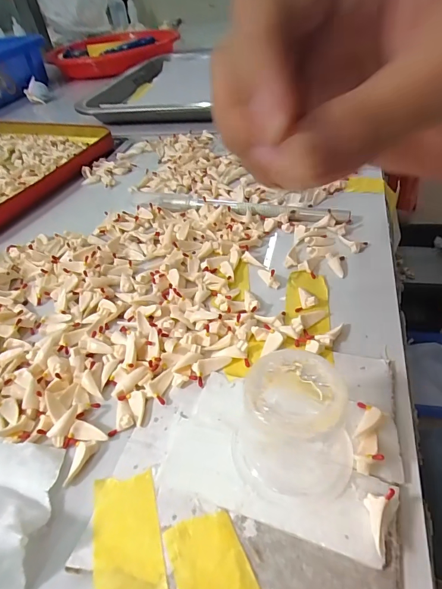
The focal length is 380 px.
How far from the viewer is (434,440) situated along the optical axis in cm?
30.9

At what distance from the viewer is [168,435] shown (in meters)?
0.136

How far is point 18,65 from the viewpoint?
0.536 m

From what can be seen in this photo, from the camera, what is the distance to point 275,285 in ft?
0.625

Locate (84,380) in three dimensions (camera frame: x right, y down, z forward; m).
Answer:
(-0.056, 0.036, 0.157)

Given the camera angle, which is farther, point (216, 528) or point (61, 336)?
point (61, 336)

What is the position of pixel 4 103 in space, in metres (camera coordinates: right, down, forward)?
(-0.296, -0.261, 0.515)

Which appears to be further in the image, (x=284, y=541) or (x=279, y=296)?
(x=279, y=296)

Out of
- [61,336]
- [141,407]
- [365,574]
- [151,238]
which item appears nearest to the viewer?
[365,574]

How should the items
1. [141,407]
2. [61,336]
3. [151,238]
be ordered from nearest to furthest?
[141,407] → [61,336] → [151,238]

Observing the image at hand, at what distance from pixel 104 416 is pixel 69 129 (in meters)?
0.339

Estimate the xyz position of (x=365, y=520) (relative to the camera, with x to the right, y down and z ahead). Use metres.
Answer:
(0.041, 0.065, 0.108)

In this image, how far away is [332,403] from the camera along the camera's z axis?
0.097m

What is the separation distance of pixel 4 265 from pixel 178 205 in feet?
0.367

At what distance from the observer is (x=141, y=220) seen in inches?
9.71

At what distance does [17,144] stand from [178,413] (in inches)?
14.60

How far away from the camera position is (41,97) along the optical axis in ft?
1.672

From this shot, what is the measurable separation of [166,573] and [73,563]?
0.028 m

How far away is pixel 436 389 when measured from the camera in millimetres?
943

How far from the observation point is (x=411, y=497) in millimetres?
117

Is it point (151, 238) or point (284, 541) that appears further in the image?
point (151, 238)
